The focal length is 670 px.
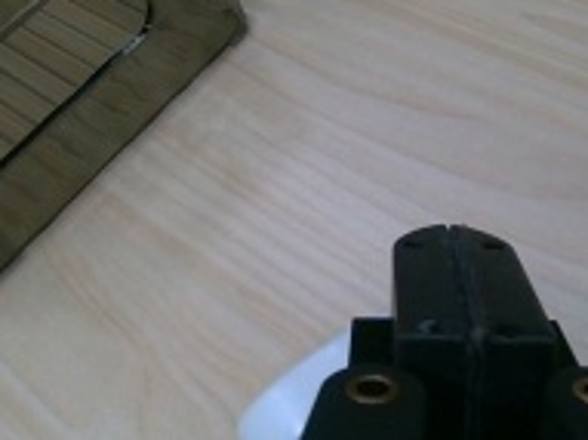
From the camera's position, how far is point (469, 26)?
0.233 metres

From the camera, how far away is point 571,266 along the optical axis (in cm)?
17.8

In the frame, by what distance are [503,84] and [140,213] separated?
128mm

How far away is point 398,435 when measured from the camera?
63 mm

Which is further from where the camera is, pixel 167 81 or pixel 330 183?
pixel 167 81

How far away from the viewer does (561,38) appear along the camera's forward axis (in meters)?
0.219

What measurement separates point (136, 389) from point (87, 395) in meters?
0.015

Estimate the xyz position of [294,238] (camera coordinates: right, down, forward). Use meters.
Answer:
(0.001, 0.006, 0.208)

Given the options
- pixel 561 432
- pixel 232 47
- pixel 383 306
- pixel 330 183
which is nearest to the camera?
pixel 561 432

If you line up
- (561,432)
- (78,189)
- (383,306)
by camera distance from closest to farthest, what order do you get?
1. (561,432)
2. (383,306)
3. (78,189)

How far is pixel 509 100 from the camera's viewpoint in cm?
21.2

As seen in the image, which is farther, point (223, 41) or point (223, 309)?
point (223, 41)

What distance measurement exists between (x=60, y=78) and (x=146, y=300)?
10.8cm

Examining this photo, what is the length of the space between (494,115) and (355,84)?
0.050m

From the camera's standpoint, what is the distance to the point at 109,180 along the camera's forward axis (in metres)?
0.240

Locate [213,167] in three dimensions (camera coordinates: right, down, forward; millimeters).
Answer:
(-26, -18, 231)

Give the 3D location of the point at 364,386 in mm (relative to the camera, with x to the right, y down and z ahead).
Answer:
(8, 18, 72)

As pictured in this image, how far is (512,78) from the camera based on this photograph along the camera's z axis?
0.216 m

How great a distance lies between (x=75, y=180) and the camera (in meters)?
0.233

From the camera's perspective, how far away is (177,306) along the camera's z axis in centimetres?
20.7

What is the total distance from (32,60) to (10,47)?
1.5 centimetres

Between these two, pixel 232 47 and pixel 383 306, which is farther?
pixel 232 47
